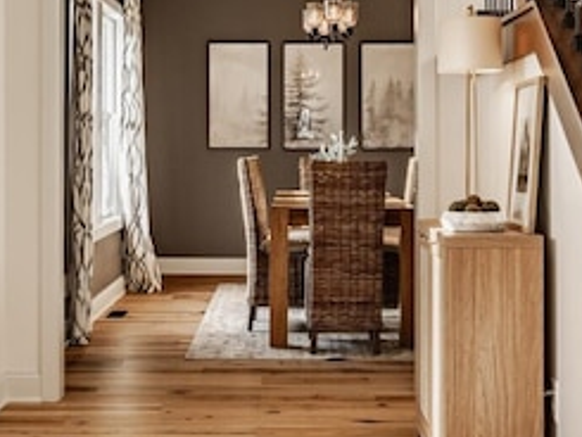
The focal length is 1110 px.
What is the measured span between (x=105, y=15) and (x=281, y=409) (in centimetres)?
450

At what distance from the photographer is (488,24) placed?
4.07m

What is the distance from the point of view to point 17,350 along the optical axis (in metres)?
5.03

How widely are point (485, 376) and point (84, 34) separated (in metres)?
4.20

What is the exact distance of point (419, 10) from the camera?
494cm

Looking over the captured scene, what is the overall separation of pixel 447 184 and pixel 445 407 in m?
1.60

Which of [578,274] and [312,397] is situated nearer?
[578,274]

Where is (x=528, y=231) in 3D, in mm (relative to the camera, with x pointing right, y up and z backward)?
(797, -43, -3745)

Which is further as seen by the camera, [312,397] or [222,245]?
[222,245]

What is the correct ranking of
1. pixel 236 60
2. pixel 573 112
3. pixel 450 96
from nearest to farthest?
pixel 573 112
pixel 450 96
pixel 236 60

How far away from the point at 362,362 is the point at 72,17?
263cm

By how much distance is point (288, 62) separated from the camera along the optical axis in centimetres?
987

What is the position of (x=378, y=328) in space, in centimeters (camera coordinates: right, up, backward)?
(48, -60, -612)

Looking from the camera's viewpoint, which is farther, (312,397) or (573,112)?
(312,397)

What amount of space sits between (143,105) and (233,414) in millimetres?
5405

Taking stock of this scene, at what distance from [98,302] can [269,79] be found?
2.94 m

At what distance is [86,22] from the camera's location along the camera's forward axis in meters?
6.90

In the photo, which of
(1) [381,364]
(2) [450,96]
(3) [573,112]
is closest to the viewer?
(3) [573,112]

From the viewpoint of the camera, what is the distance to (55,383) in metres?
5.06

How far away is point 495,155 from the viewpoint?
461 centimetres

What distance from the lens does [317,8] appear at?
25.8 ft

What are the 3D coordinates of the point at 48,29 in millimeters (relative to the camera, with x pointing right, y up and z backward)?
(-1087, 848, -4973)

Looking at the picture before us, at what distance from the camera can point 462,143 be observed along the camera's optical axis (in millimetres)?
4905
